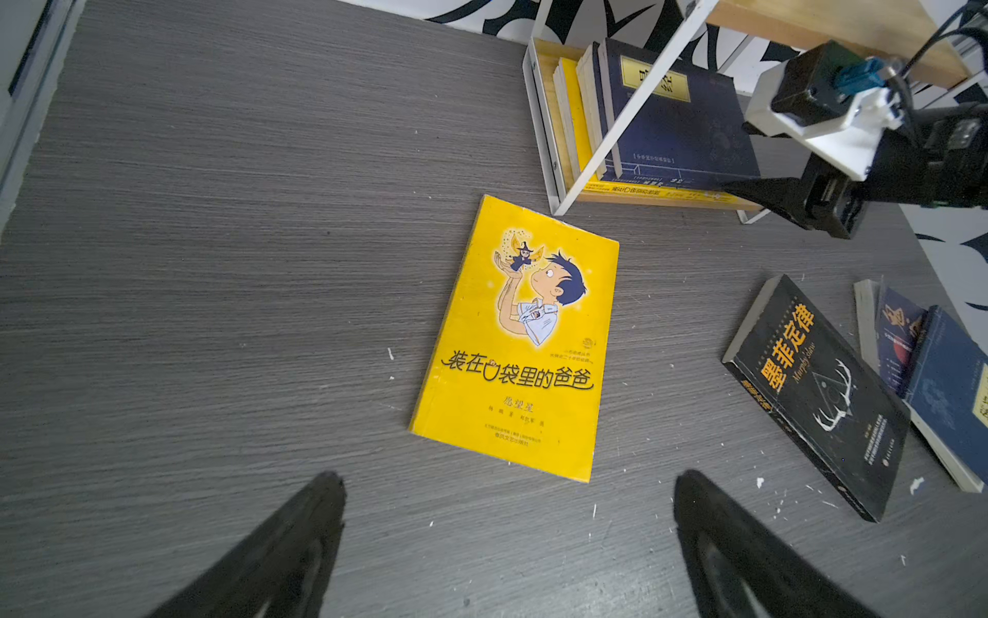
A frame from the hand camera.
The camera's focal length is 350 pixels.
If a text caption were centered exactly between the yellow book at x=509, y=397 and the navy book at x=684, y=144, on which side of the caption would the yellow book at x=509, y=397 be: right or left?
1: right
2: left
2
Measuring the black book at x=790, y=359's sideways offset from the gripper along the camera's left-to-right axis, is it positive or negative?
1: positive
2: negative
1
If fog creeps into the image from the bottom edge, which of the black book at x=790, y=359 or the navy book at x=684, y=144 is swallowed first?
1: the black book
2: the navy book
1
If objects in the photo were listed from top to bottom, which of the cartoon boy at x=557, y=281 or the navy book at x=684, y=144 would come later?
1: the cartoon boy
2: the navy book
1
Two claims: the black book at x=790, y=359 is to the left of the cartoon boy, or the black book at x=790, y=359 is to the right of the cartoon boy, from the camera's view. Which direction appears in the true claim: left or right?
1: right
2: left
1
